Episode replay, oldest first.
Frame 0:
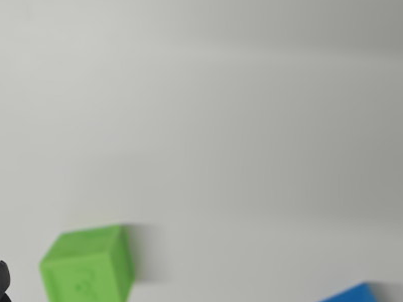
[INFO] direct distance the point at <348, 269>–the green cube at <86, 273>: 218 millimetres
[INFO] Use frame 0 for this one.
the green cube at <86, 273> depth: 394 millimetres
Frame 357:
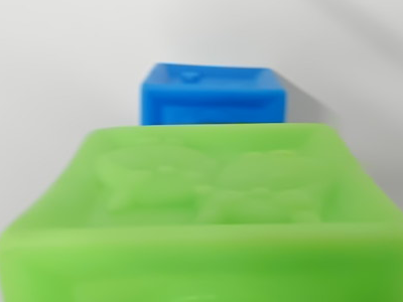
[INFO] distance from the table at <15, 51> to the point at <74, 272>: 179 millimetres
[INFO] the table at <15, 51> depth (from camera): 230 millimetres
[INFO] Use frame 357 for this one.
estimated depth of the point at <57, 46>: 229 millimetres
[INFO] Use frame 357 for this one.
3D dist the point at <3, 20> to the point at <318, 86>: 141 millimetres
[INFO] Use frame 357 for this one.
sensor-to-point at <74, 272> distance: 75 millimetres
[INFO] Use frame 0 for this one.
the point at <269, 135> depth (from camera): 409 millimetres
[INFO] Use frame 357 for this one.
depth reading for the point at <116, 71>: 231 millimetres
